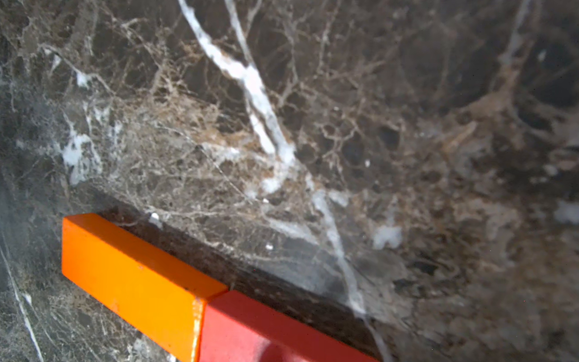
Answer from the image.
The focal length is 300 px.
I'd like to know the distance between the point at column 255, row 148 and the red-orange block located at column 287, row 349.
a: 37 mm
b: 21 mm
c: 63 mm
-> c
Checking: how far is the red-orange block located at column 287, row 349 from my camera right now?
a: 50 mm
b: 29 mm
c: 16 mm
d: 88 mm
-> d
Say the depth of the point at column 397, row 257.
a: 20 mm
b: 85 mm
c: 33 mm
d: 53 mm
-> b
Estimate depth: the point at column 9, row 75.
a: 289 mm
b: 82 mm
c: 124 mm
d: 189 mm
-> d
Compute the depth of the point at column 255, row 148 in camera coordinates.
a: 74 mm
b: 158 mm
c: 108 mm
-> c
